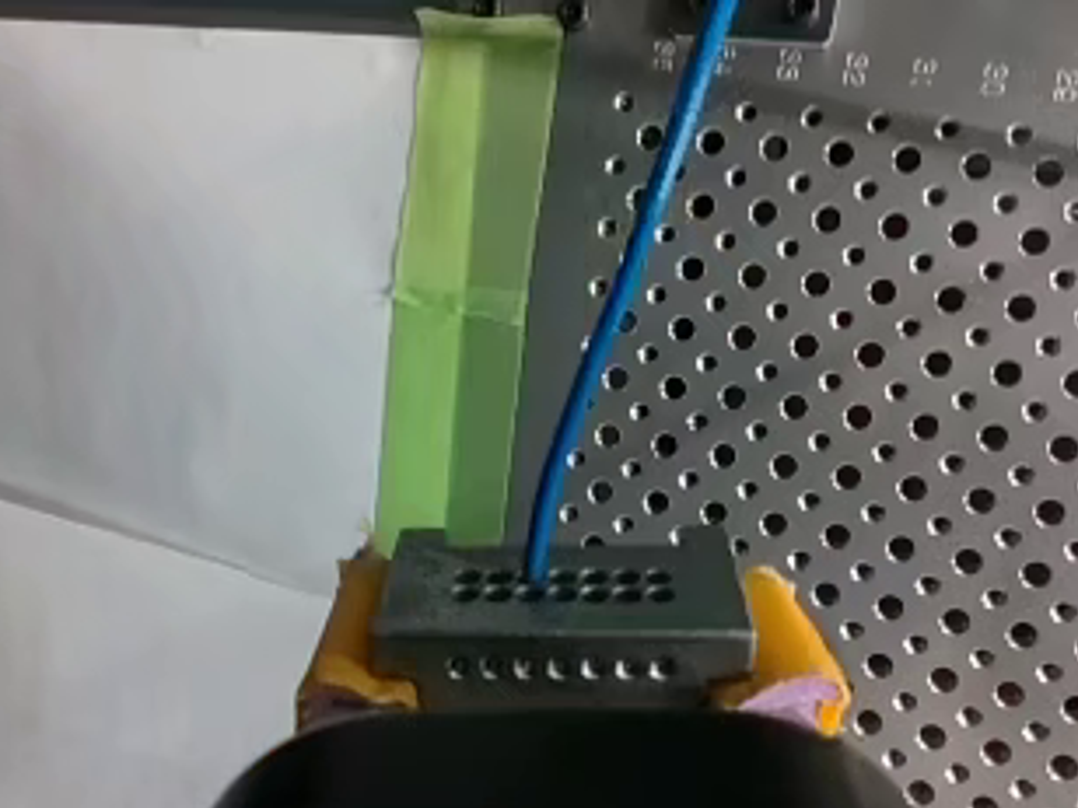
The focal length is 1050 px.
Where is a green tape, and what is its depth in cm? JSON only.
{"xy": [488, 68], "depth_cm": 35.6}
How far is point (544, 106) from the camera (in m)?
0.353
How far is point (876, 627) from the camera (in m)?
0.345
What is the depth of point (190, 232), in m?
0.402
